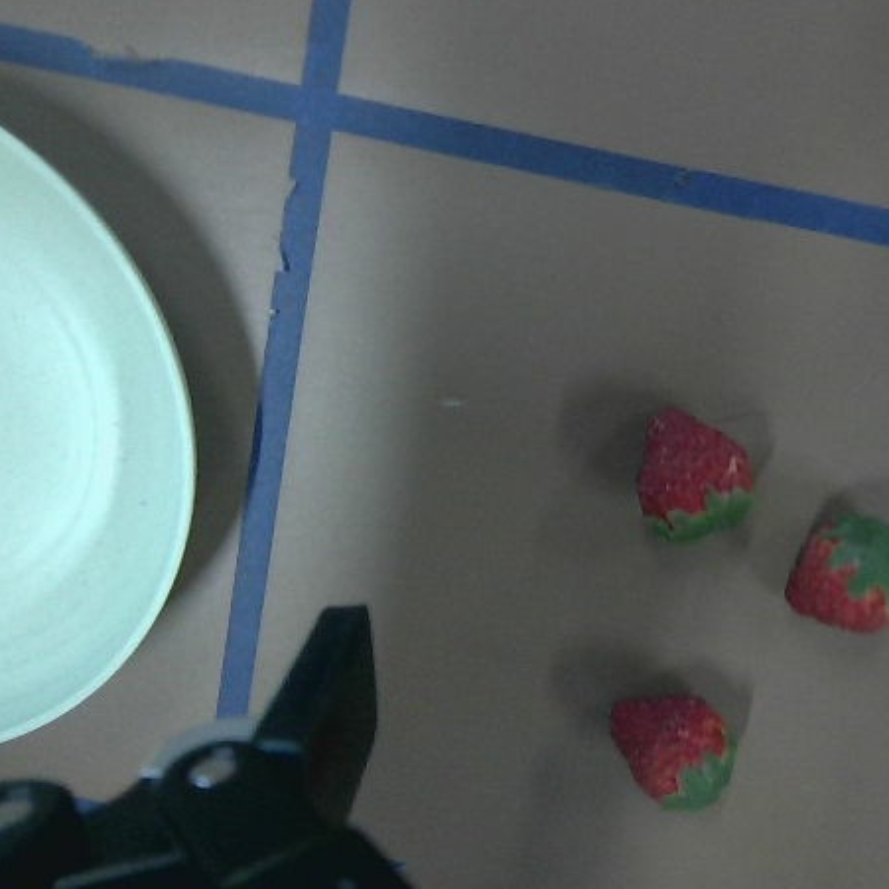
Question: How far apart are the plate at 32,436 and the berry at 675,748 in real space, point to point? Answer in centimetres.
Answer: approx. 21 centimetres

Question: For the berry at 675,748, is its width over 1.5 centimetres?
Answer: yes

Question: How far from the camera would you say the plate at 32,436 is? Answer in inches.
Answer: approx. 10 inches

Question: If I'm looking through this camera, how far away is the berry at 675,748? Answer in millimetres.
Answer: approx. 262 millimetres

